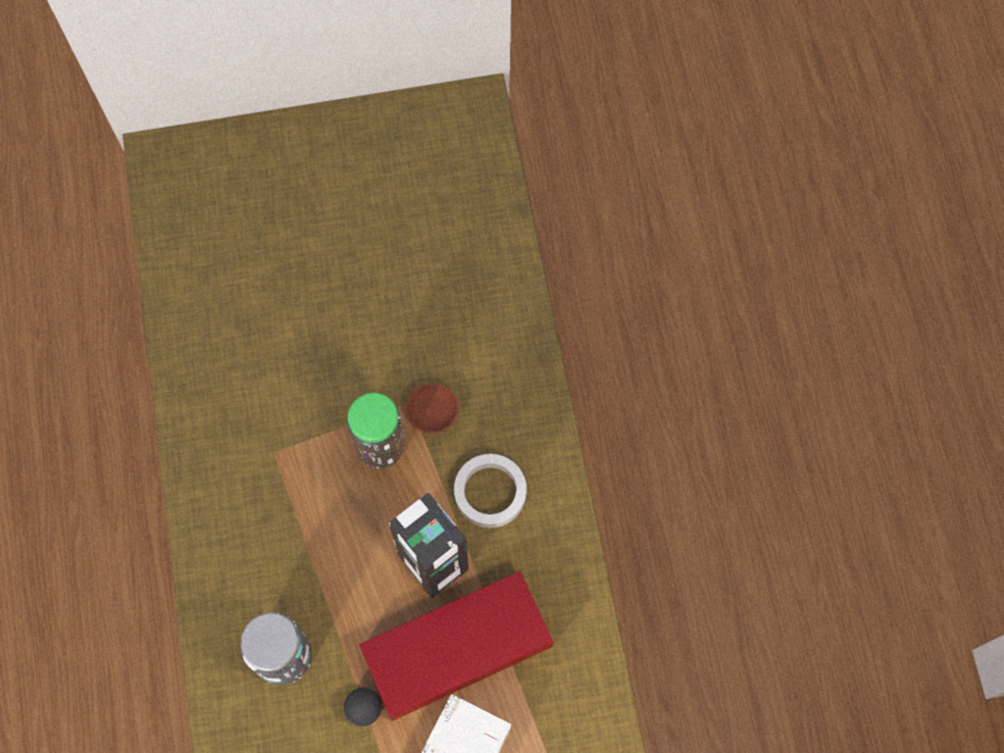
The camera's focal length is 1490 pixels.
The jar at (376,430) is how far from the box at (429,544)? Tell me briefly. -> Approximately 0.20 m.
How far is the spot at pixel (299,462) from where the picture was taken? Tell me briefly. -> Looks like 2.17 m.
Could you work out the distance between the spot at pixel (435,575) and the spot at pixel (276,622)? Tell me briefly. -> Looks like 0.22 m.
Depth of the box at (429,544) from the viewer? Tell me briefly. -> Approximately 1.92 m.
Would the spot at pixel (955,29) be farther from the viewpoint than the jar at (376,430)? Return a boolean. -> true
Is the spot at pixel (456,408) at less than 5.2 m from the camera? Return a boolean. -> true
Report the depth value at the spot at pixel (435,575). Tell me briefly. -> The spot at pixel (435,575) sits about 1.98 m away.
